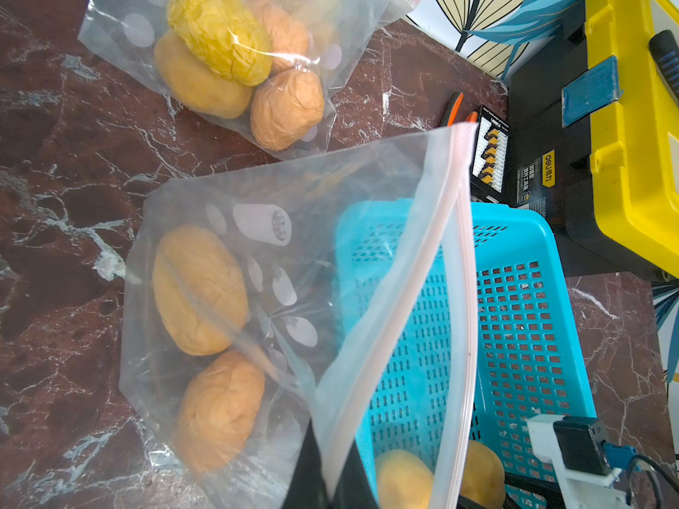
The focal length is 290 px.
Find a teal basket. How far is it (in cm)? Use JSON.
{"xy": [533, 378], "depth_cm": 32.1}
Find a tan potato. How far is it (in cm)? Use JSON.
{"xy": [225, 393], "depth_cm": 20.6}
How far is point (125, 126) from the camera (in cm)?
27.7
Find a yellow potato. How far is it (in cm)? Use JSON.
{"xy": [216, 96], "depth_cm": 26.9}
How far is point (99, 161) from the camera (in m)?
0.26
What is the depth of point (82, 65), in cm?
27.3
